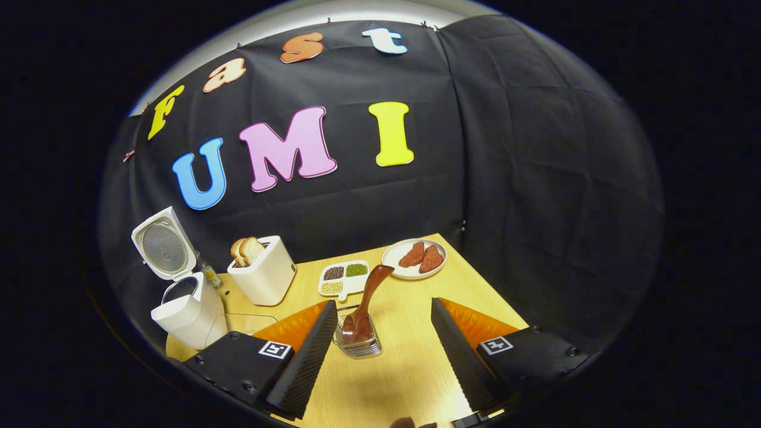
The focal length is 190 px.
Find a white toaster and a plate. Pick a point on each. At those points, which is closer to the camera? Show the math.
White toaster: pixel (264, 273), depth ≈ 43.4 cm
Plate: pixel (399, 252), depth ≈ 60.9 cm
Comparison: 43.4 < 60.9
Answer: white toaster
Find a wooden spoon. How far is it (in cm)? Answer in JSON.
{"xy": [368, 297], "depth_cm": 29.5}
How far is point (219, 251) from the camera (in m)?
0.67
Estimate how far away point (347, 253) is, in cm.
82.2
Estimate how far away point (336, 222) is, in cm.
76.4
